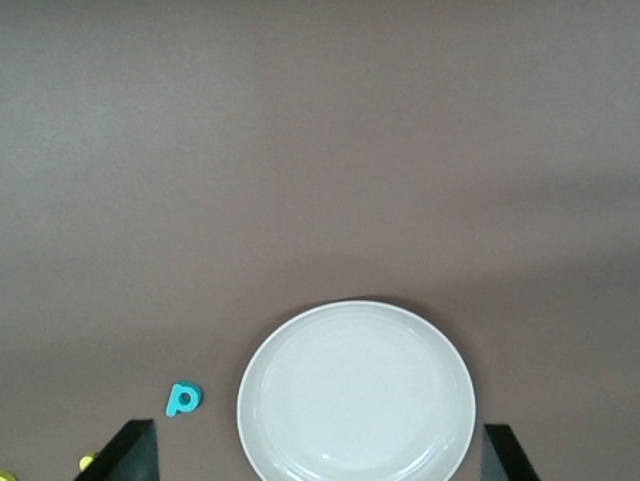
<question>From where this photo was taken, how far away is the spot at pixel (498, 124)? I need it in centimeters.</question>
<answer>Approx. 43.1 cm.</answer>
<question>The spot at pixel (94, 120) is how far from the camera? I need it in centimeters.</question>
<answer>Approx. 45.1 cm.</answer>
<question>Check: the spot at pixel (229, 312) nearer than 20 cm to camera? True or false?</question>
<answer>False.</answer>
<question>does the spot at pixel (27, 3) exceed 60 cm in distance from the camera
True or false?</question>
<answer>False.</answer>
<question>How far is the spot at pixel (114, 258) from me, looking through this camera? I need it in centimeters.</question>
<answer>Approx. 47.1 cm.</answer>
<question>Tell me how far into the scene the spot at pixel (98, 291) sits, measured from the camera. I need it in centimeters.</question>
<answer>Approx. 47.7 cm.</answer>
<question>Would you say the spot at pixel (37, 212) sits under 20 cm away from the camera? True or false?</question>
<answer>False.</answer>
